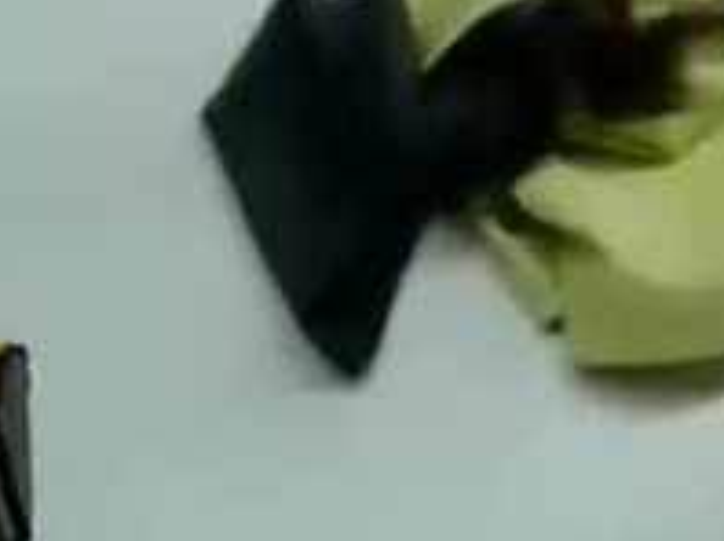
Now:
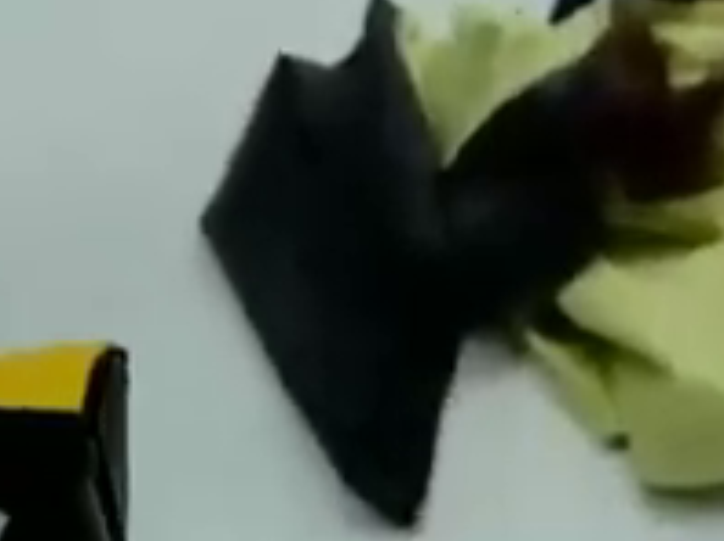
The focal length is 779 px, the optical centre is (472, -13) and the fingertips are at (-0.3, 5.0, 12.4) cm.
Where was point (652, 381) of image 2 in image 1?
[593, 268]
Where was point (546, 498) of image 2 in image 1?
[486, 367]
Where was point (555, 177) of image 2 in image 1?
[520, 81]
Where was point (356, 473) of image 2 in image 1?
[314, 329]
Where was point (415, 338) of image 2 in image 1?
[380, 220]
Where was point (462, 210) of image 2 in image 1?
[437, 112]
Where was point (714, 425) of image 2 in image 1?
[648, 314]
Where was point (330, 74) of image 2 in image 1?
[334, 0]
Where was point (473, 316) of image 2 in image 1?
[435, 202]
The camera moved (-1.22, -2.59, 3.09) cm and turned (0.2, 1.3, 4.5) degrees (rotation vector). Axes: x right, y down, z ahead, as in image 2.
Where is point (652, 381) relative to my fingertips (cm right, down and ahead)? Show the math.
Same point in image 1: (593, 268)
Lens distortion: too large to triangulate
Estimated depth ~ 18.7 cm
Right of the camera ~ 4.9 cm
Down from the camera ~ 10.7 cm
From the fingertips = (right, down, depth) - fingertips = (4.9, 10.7, 18.7) - (-0.3, 5.0, 12.4) = (5.2, 5.7, 6.3) cm
Between the fingers? no
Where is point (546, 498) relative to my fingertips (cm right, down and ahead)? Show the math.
Same point in image 1: (486, 367)
Lens distortion: too large to triangulate
Estimated depth ~ 17.7 cm
Right of the camera ~ 2.0 cm
Down from the camera ~ 13.8 cm
From the fingertips = (right, down, depth) - fingertips = (2.0, 13.8, 17.7) - (-0.3, 5.0, 12.4) = (2.3, 8.8, 5.3) cm
Between the fingers? no
